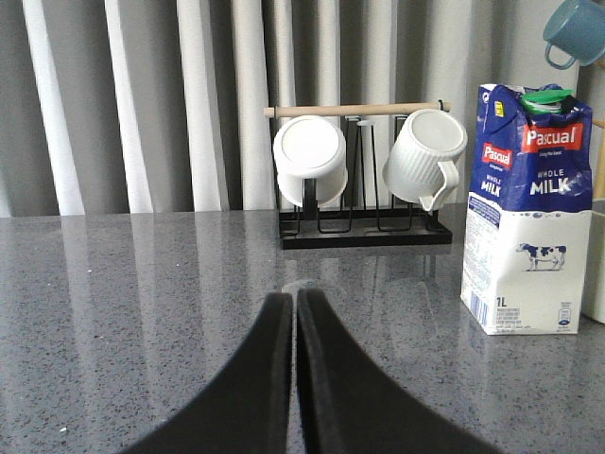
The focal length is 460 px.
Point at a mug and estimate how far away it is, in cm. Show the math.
Pixel: (419, 170)
Endpoints: (408, 201), (449, 115)
Size in pixels = sqrt((449 - 408)**2 + (201 - 115)**2) = 95 px
Real size ~ 11.6 cm
Depth = focal length * real size / size in pixels = 460 * 11.6 / 95 = 56.2 cm
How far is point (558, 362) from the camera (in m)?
0.344
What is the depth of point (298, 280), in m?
0.495
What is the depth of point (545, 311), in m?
0.372
